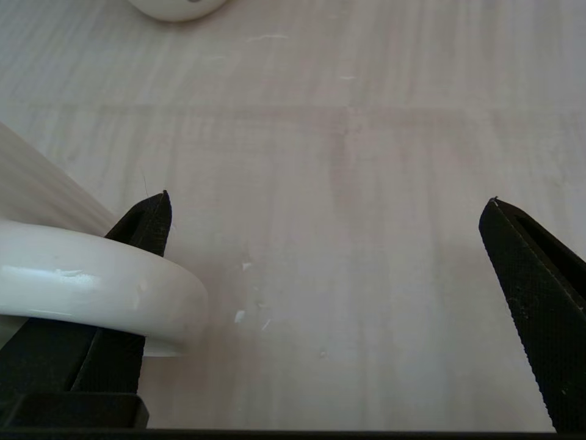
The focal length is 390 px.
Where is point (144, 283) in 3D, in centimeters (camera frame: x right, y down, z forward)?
(-2.9, 1.3, 7.8)

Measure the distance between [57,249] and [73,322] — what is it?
0.014 m

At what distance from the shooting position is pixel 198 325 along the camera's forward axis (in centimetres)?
8.7

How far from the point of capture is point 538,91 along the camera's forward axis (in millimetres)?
174

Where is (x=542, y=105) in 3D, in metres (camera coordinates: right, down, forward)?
(0.111, -0.051, 0.171)

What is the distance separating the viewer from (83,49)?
20.6 centimetres

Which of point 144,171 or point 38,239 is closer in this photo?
point 38,239

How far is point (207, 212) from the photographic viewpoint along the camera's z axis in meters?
0.164

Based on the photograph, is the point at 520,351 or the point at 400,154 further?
the point at 400,154

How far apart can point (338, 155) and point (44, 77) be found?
0.155 metres

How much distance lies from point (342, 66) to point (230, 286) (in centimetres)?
11.9

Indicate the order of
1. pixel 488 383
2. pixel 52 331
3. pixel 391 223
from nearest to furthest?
1. pixel 52 331
2. pixel 488 383
3. pixel 391 223

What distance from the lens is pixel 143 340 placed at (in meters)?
0.084

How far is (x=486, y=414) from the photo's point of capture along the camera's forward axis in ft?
0.400

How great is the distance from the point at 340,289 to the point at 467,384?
52mm

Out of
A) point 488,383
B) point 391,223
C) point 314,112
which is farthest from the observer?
point 314,112

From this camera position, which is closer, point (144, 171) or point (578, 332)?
point (578, 332)

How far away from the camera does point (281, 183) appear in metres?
0.167

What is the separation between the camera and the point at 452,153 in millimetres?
165

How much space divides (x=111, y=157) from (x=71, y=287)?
122 mm

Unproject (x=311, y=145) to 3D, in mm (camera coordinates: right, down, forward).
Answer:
(8, -33, 173)

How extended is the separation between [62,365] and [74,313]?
0.43 inches

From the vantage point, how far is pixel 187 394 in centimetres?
13.5
